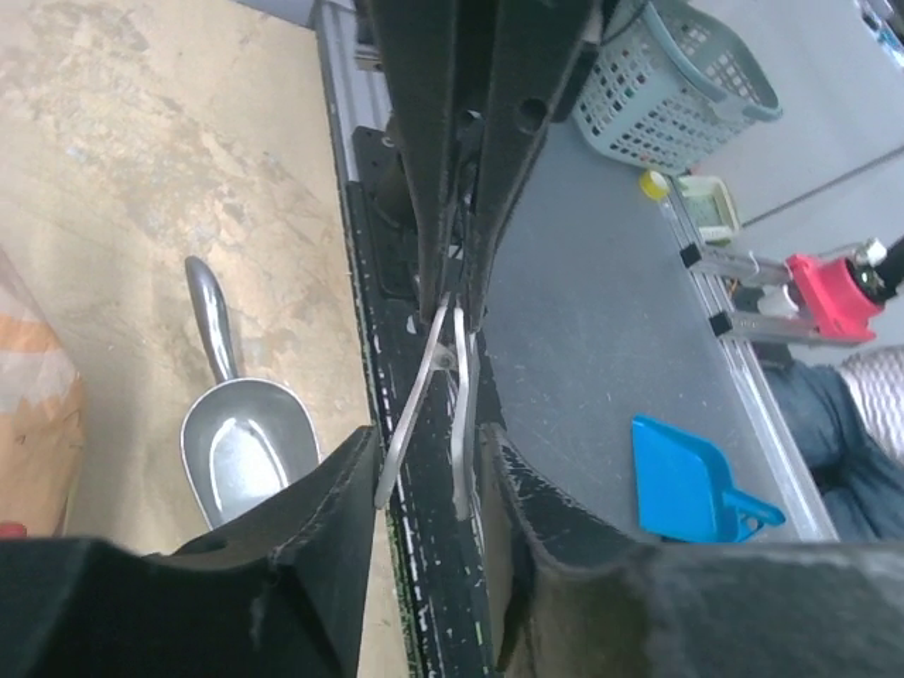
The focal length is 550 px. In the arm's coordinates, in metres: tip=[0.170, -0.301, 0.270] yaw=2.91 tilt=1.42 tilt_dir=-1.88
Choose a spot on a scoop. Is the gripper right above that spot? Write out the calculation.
Scoop: pixel (249, 441)
Spot straight below the gripper: (243, 580)
Gap right in the picture ~ -0.014 m
Gap up in the picture ~ 0.087 m
Picture right, in the arm's axes = (cos(yaw), sin(yaw)) = (cos(2.91), sin(2.91)) = (-0.973, 0.230)
Picture up, in the arm's axes = (-sin(yaw), cos(yaw)) = (-0.230, -0.973)
Move = gap right * picture right + gap up * picture up = -0.014 * (-0.973, 0.230) + 0.087 * (-0.230, -0.973) = (-0.006, -0.088) m
New position = tip + move = (0.170, -0.301) + (-0.006, -0.088) = (0.164, -0.389) m
Length of the move = sqrt((-0.006)**2 + (-0.088)**2) = 0.088 m
Lined up (within 0.02 m)? 0.088 >= 0.02, so no
